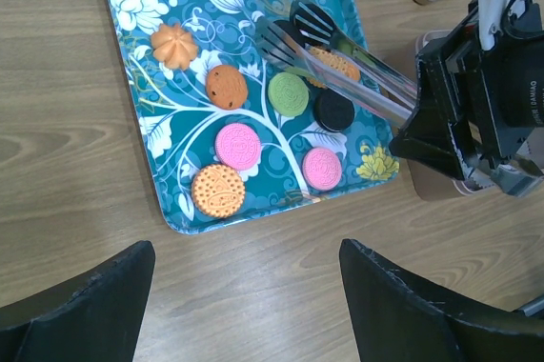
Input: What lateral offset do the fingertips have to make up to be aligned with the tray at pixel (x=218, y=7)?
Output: left 2.8cm
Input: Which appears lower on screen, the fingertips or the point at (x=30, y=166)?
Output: the fingertips
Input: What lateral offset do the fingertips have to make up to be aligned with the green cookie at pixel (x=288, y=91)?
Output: right 4.1cm
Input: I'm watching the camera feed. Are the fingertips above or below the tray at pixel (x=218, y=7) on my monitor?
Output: below
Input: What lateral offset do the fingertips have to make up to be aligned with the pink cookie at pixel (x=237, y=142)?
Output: left 0.9cm
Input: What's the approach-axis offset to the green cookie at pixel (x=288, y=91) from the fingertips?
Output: 24.5cm
